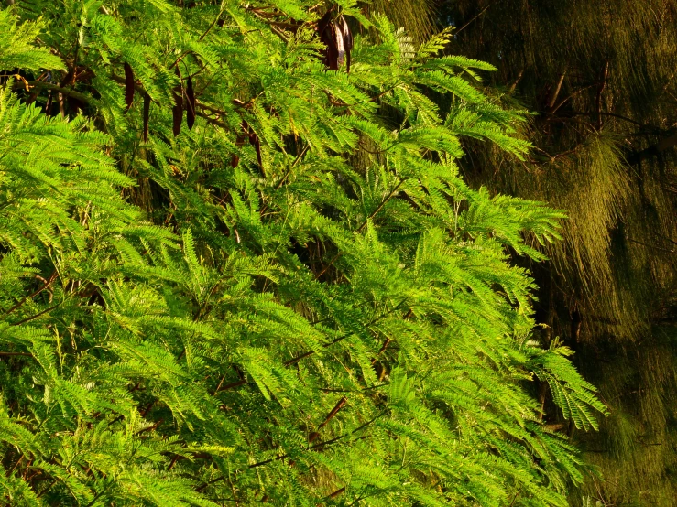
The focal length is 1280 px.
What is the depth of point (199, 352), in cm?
242.3
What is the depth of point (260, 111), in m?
2.558
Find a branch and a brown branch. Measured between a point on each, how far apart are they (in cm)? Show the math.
Branch: pixel (35, 293), depth ≈ 245.1 cm
Brown branch: pixel (57, 90), depth ≈ 261.7 cm
Offset in the image plane ≈ 41.0 cm
Depth offset = 261.7 − 245.1 = 16.6 cm
Distance = √(offset in the image plane² + depth offset²) = √(41.0² + 16.6²) = 44.2 cm
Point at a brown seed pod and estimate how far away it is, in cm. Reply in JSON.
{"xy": [178, 105], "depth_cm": 253.2}
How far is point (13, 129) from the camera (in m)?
2.093
